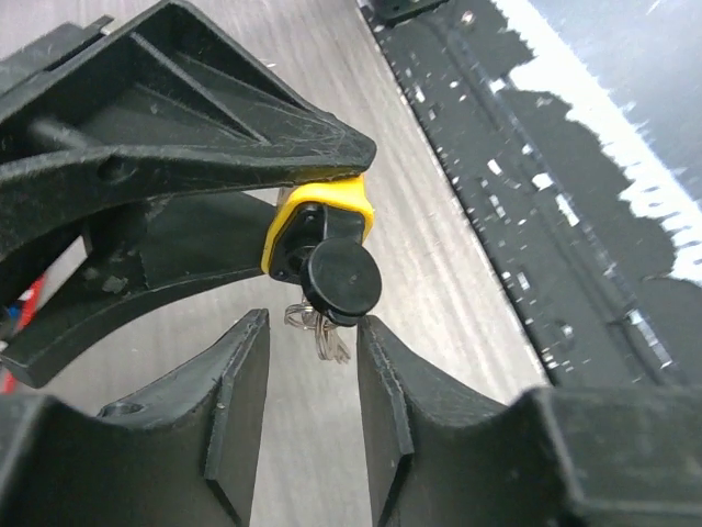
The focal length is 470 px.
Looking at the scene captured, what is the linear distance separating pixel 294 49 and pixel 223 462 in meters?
0.433

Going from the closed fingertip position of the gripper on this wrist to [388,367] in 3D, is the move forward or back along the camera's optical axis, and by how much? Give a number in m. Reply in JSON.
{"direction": "back", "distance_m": 0.049}

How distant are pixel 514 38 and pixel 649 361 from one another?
273mm

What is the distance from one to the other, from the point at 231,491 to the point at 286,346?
220 millimetres

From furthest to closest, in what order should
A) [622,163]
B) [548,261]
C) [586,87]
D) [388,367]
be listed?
[586,87] > [622,163] > [548,261] > [388,367]

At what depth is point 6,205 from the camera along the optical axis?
3.81 inches

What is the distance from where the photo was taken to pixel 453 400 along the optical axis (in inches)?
3.20

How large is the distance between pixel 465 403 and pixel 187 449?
45 millimetres

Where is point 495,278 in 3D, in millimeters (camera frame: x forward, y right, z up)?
(313, 93, -10)

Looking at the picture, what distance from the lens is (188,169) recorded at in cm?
12.4

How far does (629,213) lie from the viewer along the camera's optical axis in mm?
316

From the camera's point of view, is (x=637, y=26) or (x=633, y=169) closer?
(x=633, y=169)

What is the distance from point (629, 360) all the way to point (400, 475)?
0.249 meters

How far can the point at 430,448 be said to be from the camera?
0.200 feet

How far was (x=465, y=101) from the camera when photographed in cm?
38.2

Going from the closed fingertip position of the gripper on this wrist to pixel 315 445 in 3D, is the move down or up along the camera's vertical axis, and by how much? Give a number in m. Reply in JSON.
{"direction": "down", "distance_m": 0.090}

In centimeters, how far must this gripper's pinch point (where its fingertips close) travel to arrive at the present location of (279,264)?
2.9

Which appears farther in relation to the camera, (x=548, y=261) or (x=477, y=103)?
(x=477, y=103)

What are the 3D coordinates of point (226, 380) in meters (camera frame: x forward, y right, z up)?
(0.090, -0.024, -0.023)

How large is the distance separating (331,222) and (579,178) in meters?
0.255

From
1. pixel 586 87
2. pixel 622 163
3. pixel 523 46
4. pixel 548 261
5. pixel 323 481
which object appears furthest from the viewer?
pixel 523 46

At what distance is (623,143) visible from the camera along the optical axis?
1.117 ft

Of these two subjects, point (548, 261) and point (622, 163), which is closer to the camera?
point (548, 261)

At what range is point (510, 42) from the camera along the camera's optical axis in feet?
1.310

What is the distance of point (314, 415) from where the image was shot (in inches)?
11.44

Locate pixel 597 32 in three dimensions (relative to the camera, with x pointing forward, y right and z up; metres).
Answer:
(0.390, 0.196, 0.185)

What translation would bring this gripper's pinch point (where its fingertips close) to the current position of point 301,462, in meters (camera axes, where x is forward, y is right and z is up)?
(0.130, -0.017, -0.100)
